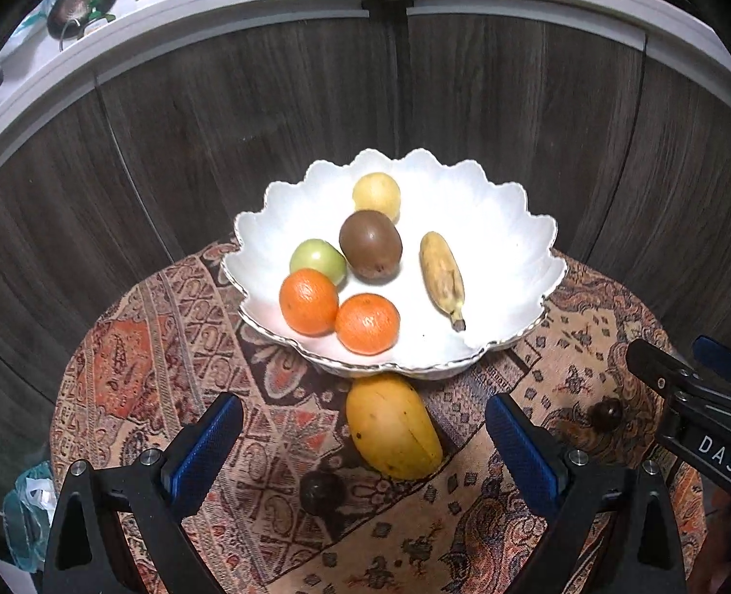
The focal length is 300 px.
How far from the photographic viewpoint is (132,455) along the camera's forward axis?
165 millimetres

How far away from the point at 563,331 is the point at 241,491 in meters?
0.282

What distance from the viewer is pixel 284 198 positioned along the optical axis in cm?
29.7

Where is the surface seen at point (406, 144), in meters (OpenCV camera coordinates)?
(0.076, -0.282, 0.497)

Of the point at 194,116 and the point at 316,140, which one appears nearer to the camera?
the point at 194,116

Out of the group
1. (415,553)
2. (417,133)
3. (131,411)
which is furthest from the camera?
(417,133)

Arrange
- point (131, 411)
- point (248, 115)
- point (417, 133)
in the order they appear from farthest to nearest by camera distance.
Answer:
point (417, 133), point (248, 115), point (131, 411)

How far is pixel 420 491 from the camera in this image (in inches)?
6.08

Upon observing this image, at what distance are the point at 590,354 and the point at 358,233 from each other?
0.748ft

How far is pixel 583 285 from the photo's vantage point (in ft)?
0.840

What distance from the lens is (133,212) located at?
0.299 m

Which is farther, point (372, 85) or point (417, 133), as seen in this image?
point (417, 133)

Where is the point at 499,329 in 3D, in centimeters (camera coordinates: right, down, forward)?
(9.3, 2.2, 19.3)

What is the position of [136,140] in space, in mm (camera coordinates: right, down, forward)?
(-282, -198, 251)

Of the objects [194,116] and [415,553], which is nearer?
[415,553]

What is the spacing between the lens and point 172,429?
0.186 meters

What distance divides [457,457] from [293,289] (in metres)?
0.160

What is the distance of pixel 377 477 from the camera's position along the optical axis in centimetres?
16.4

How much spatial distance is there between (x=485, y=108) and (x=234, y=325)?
0.408 meters

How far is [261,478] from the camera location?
0.164 m

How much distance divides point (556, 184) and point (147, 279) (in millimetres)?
542

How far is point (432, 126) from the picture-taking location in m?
0.424

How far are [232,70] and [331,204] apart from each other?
238 mm
